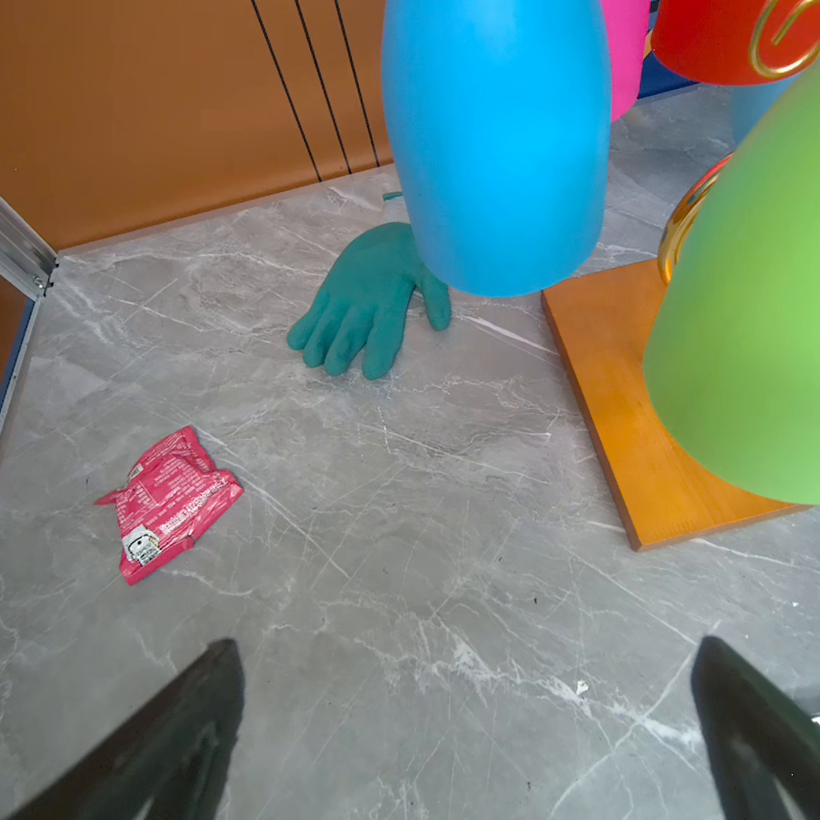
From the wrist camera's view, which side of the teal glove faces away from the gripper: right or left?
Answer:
left
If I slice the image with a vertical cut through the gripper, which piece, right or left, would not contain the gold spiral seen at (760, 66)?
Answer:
left
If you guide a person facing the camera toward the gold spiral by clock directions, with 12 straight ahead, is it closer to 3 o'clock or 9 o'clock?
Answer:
9 o'clock
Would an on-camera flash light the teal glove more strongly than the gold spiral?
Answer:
no
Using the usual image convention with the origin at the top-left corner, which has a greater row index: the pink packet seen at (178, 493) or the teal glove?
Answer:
the pink packet
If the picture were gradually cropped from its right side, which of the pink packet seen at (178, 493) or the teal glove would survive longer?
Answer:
the pink packet
